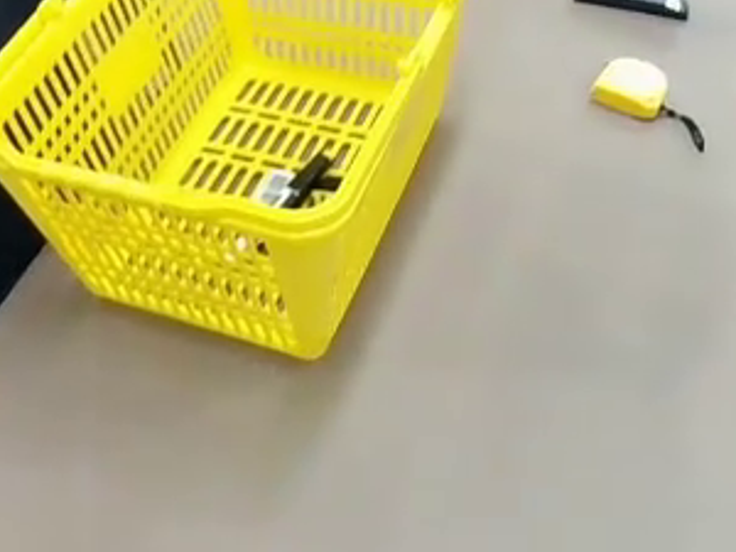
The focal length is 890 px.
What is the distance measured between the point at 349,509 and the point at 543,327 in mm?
191

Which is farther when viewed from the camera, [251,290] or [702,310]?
[702,310]

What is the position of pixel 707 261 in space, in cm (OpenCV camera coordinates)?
(26.2, -1.5, 65.3)

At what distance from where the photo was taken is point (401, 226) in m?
0.68

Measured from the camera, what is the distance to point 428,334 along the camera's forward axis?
61.6cm

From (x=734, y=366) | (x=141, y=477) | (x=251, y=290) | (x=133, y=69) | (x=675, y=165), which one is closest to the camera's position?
(x=251, y=290)

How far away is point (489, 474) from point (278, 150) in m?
0.32

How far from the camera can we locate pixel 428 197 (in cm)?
69.5

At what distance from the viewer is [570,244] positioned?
664 mm

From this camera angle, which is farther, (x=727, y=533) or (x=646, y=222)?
(x=646, y=222)

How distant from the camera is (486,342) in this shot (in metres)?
0.61

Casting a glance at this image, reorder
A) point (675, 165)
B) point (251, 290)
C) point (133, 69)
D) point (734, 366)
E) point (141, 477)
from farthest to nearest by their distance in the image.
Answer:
point (675, 165), point (133, 69), point (734, 366), point (141, 477), point (251, 290)

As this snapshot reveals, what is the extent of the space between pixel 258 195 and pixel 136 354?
0.16 meters

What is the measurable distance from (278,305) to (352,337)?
0.10 meters

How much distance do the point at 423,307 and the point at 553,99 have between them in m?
0.26

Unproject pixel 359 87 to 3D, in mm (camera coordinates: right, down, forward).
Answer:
(-6, -163, 758)

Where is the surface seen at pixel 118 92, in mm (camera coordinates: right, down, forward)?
(-181, -138, 629)

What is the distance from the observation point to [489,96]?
2.518 ft

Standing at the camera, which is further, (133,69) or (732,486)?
(133,69)

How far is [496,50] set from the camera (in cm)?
80.8

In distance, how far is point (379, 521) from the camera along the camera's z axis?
532 mm

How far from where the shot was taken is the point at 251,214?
1.423 ft

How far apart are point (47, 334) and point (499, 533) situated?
35.0 cm
